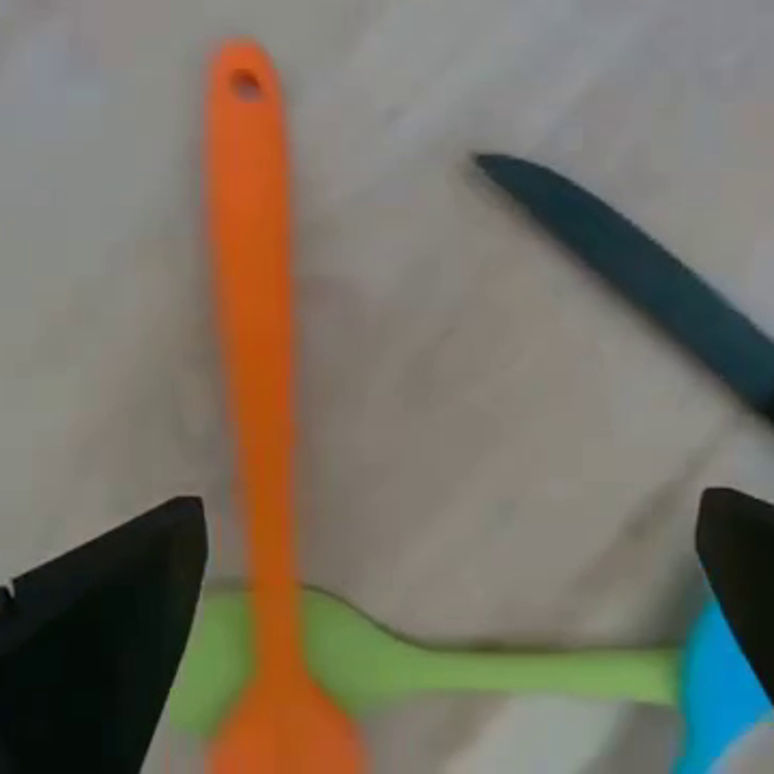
Operator: How far across, left or right, is the orange spatula from the jaws, in cm? Round it. Use signs: + is right.
Robot: -3
Operator: Gripper vs the orange spatula in the camera picture: move up or move down to point straight at it?
Robot: down
Operator: How far is the orange spatula beyond where the jaws currently end, along the gripper axis, in cm? Round it.
Robot: 4
